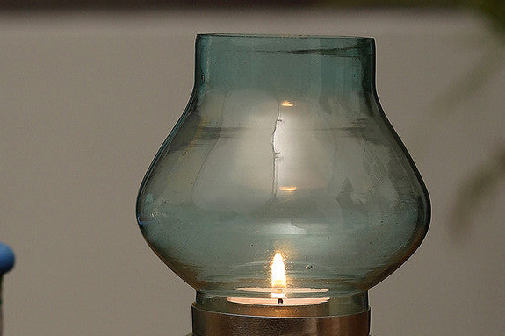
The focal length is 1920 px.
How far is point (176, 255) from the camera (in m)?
0.70
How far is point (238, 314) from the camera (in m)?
0.68
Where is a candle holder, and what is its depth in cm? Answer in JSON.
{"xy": [279, 287], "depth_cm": 69.7}
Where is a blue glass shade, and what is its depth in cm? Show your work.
Pixel: (282, 174)
Edge pixels: (282, 289), (284, 37)
Size in pixels = sqrt((284 - 282)^2 + (289 - 37)^2) = 252 px
True size: about 9.1 cm
Depth = focal length * true size / size in pixels = 1920 * 9.1 / 252 = 69.3 cm
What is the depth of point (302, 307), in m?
0.68
